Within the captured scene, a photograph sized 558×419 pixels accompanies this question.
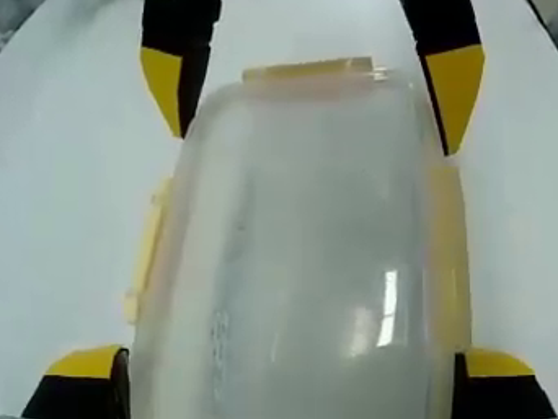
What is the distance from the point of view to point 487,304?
0.483 feet

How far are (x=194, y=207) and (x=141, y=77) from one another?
0.212 meters

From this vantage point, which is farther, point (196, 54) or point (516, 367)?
point (196, 54)

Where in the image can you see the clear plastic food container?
(287,284)

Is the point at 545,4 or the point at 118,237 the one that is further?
the point at 545,4

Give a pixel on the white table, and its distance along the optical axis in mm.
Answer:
[36, 202], 298 mm

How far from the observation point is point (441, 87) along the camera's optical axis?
10.7 centimetres

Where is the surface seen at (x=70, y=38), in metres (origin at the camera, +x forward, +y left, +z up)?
(0.503, 0.398, 0.309)

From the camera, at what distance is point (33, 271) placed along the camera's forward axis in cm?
25.8

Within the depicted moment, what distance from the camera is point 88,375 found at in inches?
3.24

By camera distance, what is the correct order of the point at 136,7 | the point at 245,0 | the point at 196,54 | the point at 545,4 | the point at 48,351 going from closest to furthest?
the point at 196,54 → the point at 48,351 → the point at 245,0 → the point at 136,7 → the point at 545,4

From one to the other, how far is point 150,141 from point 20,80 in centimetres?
52.1

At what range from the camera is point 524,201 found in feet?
0.530

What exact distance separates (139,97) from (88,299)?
0.198 meters

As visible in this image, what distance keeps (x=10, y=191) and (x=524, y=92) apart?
1.746ft

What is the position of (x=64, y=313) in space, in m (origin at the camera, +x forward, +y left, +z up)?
(0.226, 0.170, -0.084)

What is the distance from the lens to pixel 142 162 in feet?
0.870

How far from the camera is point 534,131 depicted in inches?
6.95

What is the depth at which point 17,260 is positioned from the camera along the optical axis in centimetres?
27.4
